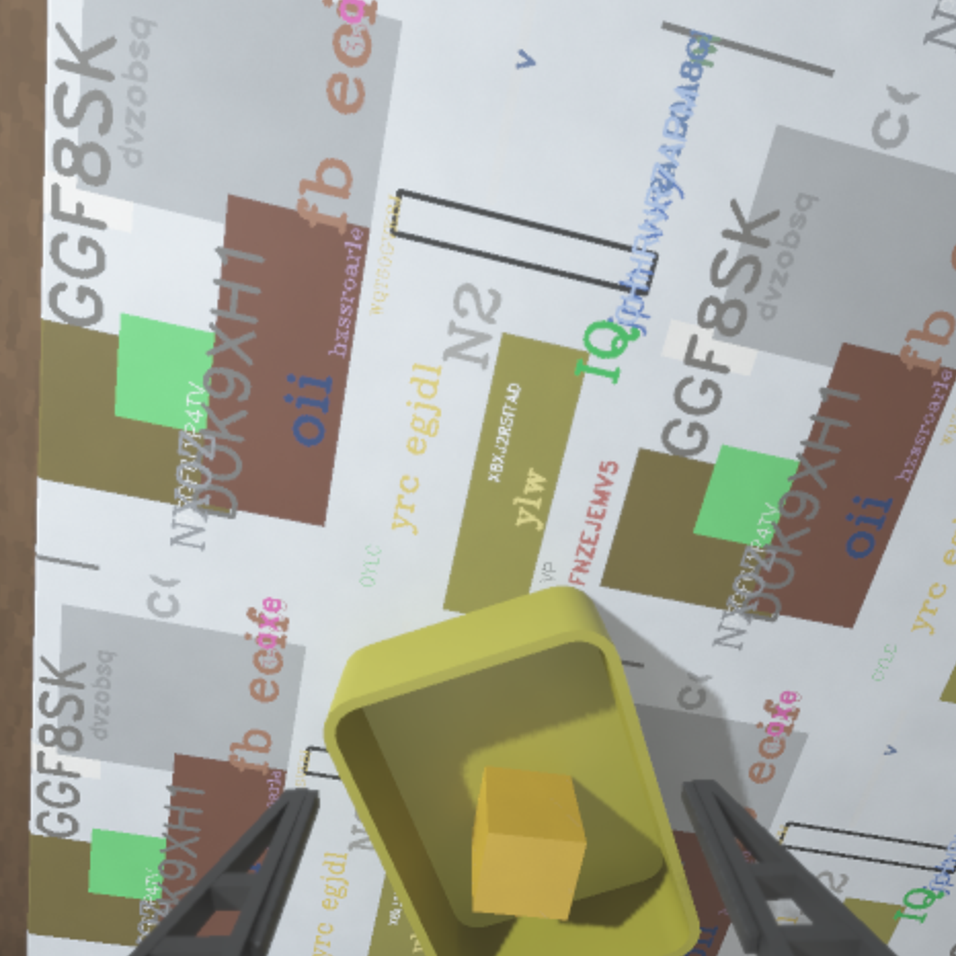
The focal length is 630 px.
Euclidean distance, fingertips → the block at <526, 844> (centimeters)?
11.9

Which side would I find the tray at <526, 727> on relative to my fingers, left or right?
right

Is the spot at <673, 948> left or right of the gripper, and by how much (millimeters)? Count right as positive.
71

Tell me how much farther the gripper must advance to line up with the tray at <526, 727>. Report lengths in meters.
0.115

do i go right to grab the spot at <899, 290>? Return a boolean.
True

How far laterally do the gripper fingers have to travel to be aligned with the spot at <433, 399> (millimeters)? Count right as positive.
-22

